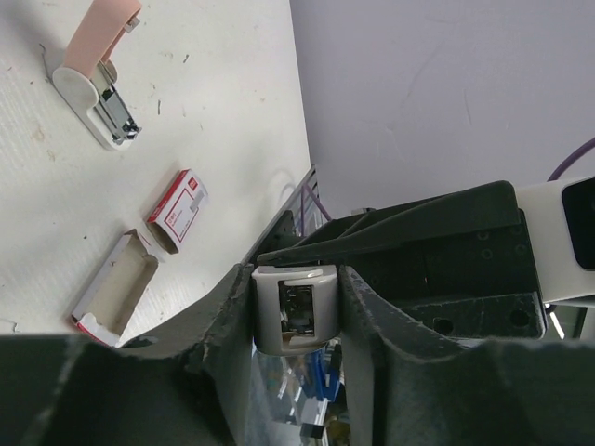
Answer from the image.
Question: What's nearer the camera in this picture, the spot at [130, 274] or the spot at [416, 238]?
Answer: spot at [416, 238]

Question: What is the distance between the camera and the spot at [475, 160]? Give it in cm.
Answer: 69

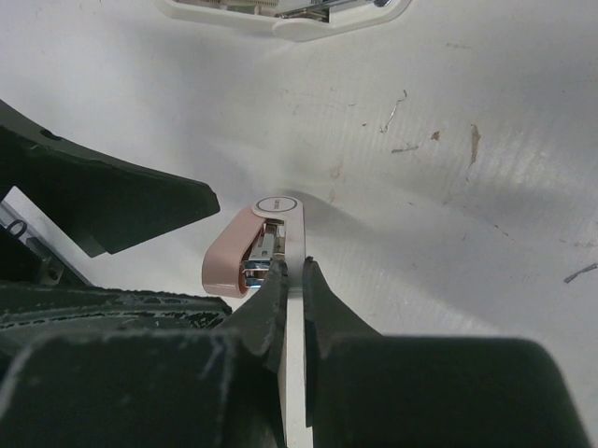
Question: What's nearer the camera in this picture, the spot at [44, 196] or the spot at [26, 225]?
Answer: spot at [44, 196]

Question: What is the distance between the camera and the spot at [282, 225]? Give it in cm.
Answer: 17

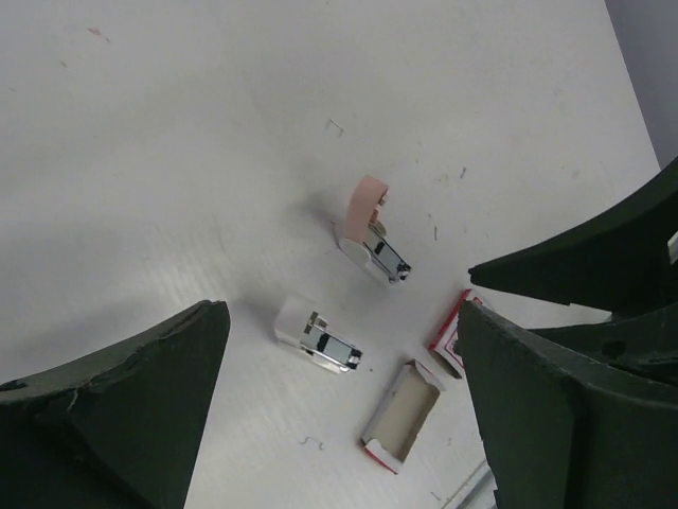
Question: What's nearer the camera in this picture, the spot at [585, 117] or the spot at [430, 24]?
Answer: spot at [430, 24]

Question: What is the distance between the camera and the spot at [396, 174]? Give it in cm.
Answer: 34

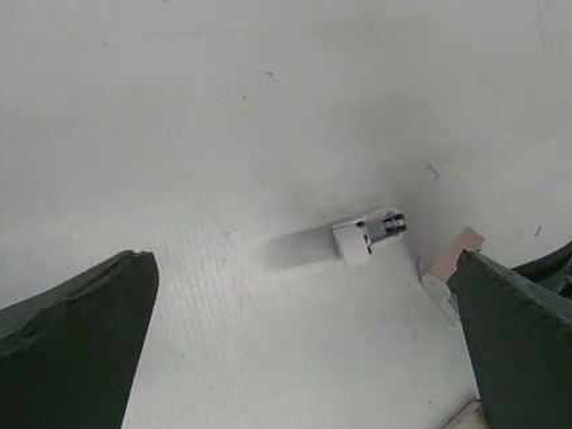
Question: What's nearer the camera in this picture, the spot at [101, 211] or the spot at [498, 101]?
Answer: spot at [101, 211]

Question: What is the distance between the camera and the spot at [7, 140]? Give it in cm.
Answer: 30

